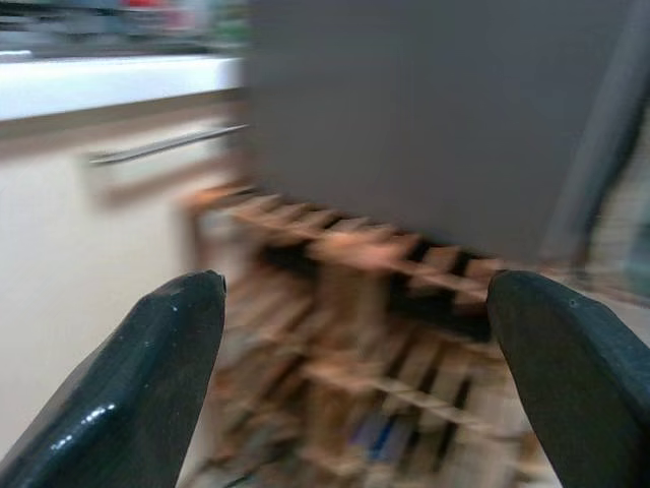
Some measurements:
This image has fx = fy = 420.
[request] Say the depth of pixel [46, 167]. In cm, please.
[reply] 37.4 centimeters
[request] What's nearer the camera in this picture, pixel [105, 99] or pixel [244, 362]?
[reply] pixel [105, 99]
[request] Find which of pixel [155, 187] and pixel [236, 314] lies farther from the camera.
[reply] pixel [236, 314]
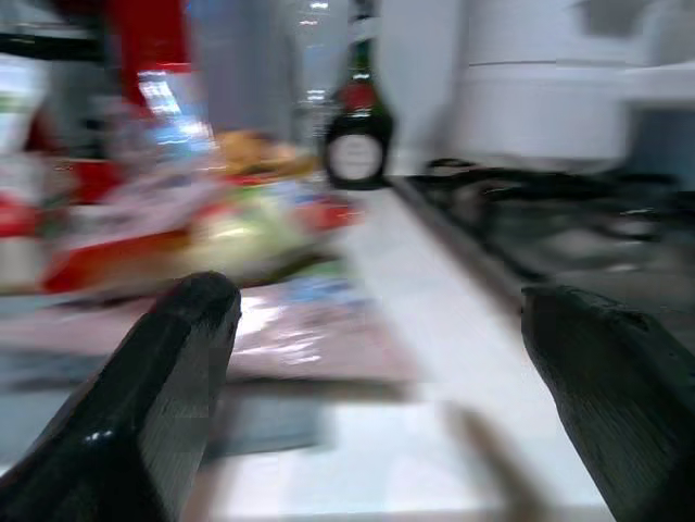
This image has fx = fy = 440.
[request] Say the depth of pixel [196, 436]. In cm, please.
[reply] 7.7 centimeters
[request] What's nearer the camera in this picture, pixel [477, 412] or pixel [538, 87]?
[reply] pixel [477, 412]
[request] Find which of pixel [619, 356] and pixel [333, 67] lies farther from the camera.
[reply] pixel [333, 67]
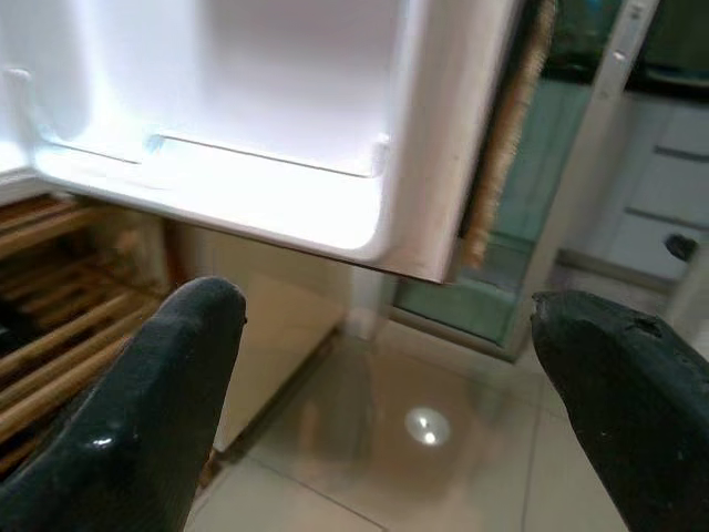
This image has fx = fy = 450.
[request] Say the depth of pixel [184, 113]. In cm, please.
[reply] 38.5 centimeters
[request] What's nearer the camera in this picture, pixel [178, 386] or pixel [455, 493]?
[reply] pixel [178, 386]
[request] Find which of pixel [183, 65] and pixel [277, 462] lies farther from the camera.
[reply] pixel [277, 462]
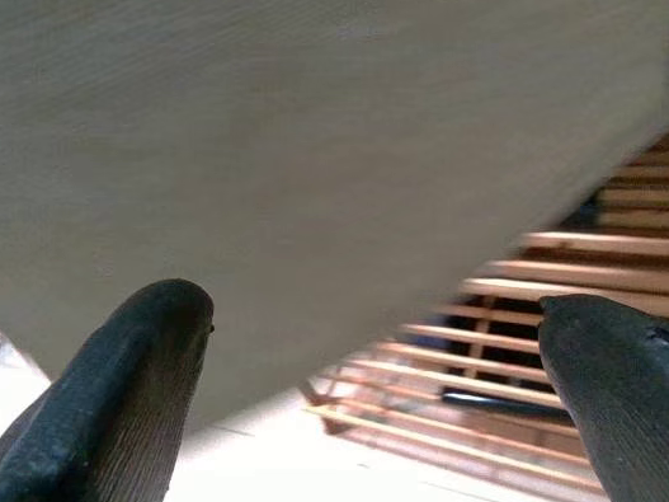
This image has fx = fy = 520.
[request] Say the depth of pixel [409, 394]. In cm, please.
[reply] 85.0 centimeters
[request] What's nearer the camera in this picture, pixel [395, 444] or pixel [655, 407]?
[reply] pixel [655, 407]
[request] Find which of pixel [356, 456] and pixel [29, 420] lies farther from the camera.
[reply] pixel [356, 456]
